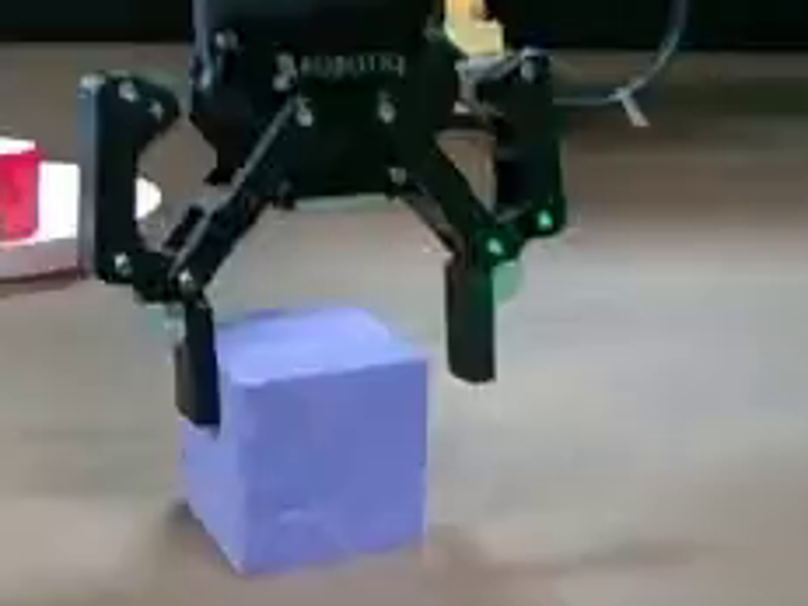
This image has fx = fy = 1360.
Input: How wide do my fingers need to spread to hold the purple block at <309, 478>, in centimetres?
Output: 7.5 centimetres
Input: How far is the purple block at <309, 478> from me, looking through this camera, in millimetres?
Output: 397 millimetres
